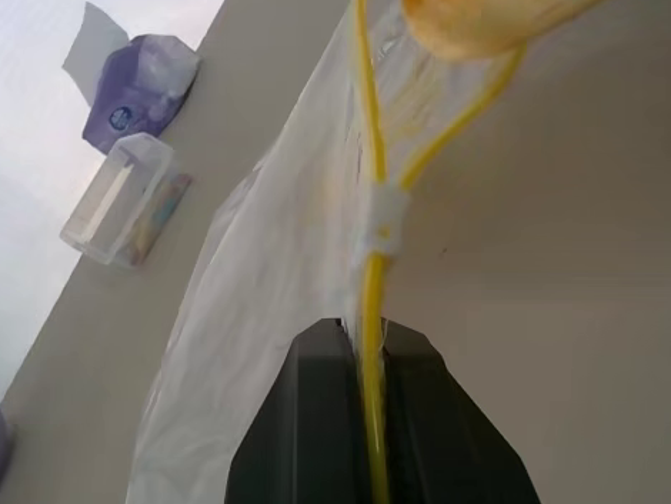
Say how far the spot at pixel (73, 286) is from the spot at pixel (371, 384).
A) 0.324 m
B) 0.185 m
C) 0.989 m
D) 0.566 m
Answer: D) 0.566 m
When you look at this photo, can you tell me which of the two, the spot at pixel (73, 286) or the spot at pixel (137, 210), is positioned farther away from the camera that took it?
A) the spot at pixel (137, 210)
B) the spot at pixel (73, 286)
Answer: B) the spot at pixel (73, 286)
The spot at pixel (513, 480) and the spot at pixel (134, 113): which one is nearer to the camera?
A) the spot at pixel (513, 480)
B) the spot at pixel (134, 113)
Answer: A) the spot at pixel (513, 480)
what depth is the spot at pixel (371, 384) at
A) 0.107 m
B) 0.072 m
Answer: B) 0.072 m
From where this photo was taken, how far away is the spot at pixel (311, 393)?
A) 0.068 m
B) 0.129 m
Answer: A) 0.068 m
